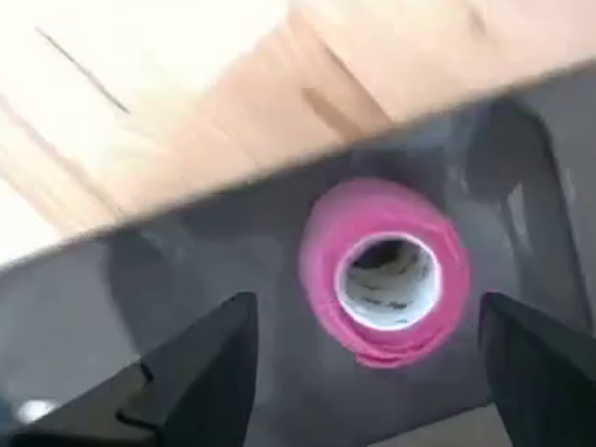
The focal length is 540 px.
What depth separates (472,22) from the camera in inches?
7.93

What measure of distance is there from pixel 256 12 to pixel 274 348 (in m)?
0.13

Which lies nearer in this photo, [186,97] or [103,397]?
[103,397]

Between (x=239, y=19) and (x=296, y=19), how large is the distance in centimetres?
2.1

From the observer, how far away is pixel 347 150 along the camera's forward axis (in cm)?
20.7

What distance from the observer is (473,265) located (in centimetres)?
21.2

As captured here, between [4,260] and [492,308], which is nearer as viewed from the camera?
[492,308]

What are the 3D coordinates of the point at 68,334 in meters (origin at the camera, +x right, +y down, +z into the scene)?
(-0.094, 0.046, 0.225)

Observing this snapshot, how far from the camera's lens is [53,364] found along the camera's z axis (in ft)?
0.74

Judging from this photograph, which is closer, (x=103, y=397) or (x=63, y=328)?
(x=103, y=397)

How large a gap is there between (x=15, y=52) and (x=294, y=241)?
4.83 inches

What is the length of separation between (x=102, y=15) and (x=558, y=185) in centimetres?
18.3

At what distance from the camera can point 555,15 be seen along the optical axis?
202 mm

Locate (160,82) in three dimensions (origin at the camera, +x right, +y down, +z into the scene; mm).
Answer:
(-51, -53, 203)

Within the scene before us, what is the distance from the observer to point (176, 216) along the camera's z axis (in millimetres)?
212

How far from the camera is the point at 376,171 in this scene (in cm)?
20.7

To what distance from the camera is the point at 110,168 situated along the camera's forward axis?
211 mm

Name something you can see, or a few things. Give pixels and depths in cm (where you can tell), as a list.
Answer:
- pink tape roll (389,271)
- dark grey container (180,279): 21.7 cm
